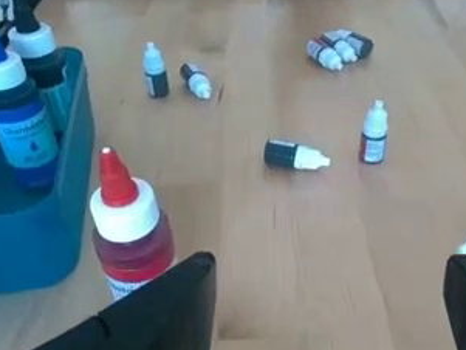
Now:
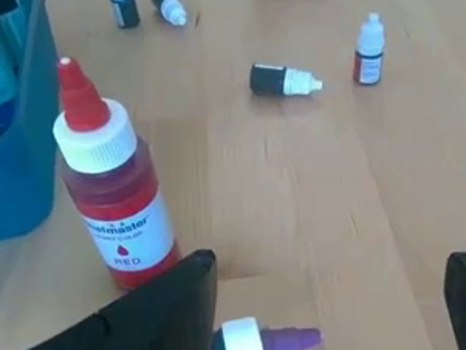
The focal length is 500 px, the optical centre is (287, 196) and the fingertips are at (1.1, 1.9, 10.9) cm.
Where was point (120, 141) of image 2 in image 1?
[145, 215]
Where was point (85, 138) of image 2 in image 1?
[116, 212]
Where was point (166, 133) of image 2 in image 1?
[184, 198]
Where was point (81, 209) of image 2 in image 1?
[106, 270]
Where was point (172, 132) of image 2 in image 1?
[190, 197]
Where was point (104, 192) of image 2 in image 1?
[127, 259]
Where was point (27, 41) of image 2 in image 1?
[70, 114]
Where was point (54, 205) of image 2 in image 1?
[80, 260]
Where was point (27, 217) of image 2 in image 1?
[54, 270]
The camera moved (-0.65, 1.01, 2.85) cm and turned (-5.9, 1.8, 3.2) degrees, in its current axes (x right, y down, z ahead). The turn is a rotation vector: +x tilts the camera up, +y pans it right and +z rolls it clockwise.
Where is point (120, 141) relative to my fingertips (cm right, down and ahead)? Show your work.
In image 1: (145, 215)
Lens distortion: small
With the camera's turn undone = (145, 215) rotated by (5.9, -1.8, -3.2) degrees = (128, 172)
Disparity in y = 172 − 141 = 31 px
Pixels from centre = 172 − 196 = -24 px
Depth = (focal length × move down − pixels from centre × move ahead) ÷ disparity = (500 × 1.01 − (-24) × 2.85) ÷ 31 = (505 − (-68.4)) ÷ 31 = 573.4 ÷ 31 = 18.5 cm
Right of the camera = (x − centre x) × depth ÷ focal length = (120 − 287) × 18.5 ÷ 500 = -6.2 cm
Down from the camera = (y − centre y) × depth ÷ focal length = (141 − 196) × 18.5 ÷ 500 = -2.0 cm
From the fingertips = (right, down, depth) − fingertips = (-6.2, -2.0, 18.5) − (1.1, 1.9, 10.9) = (-7.3, -3.9, 7.6) cm
Between the fingers? no
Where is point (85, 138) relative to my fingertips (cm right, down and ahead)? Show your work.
In image 1: (116, 212)
Lens distortion: small
With the camera's turn undone = (116, 212) rotated by (5.9, -1.8, -3.2) degrees = (98, 170)
Disparity in y = 170 − 138 = 32 px
Pixels from centre = 170 − 196 = -26 px
Depth = (focal length × move down − pixels from centre × move ahead) ÷ disparity = (500 × 1.01 − (-26) × 2.85) ÷ 32 = (505 − (-74.1)) ÷ 32 = 579.1 ÷ 32 = 18.1 cm
Right of the camera = (x − centre x) × depth ÷ focal length = (85 − 287) × 18.1 ÷ 500 = -7.3 cm
Down from the camera = (y − centre y) × depth ÷ focal length = (138 − 196) × 18.1 ÷ 500 = -2.1 cm
From the fingertips = (right, down, depth) − fingertips = (-7.3, -2.1, 18.1) − (1.1, 1.9, 10.9) = (-8.4, -4.0, 7.2) cm
Between the fingers? no
